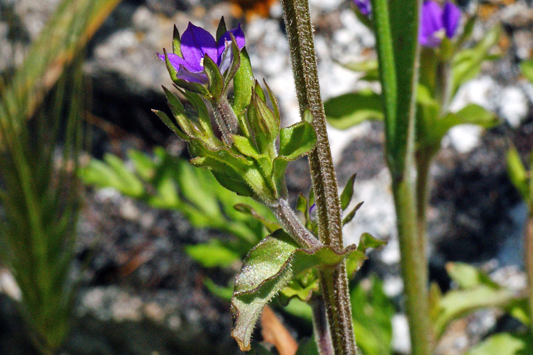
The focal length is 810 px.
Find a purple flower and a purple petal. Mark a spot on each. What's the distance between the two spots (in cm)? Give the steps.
Purple flower: pixel (201, 49), depth ≈ 14.1 cm
Purple petal: pixel (184, 69), depth ≈ 13.8 cm
Gap across the image ≈ 0.5 cm
Depth gap = 14.1 - 13.8 = 0.3 cm
Total distance = √(gap across the image² + depth gap²) = √(0.5² + 0.3²) = 0.6 cm
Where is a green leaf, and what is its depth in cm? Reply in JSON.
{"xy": [272, 277], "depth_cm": 14.0}
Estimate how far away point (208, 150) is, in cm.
13.8
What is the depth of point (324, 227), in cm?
14.8
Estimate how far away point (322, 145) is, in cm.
14.2
